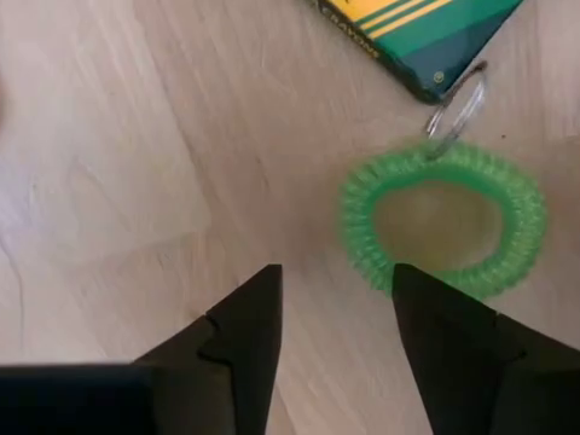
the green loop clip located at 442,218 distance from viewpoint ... 11cm.
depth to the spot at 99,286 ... 12cm.
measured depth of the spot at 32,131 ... 10cm.
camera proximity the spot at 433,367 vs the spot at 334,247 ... The spot at 433,367.
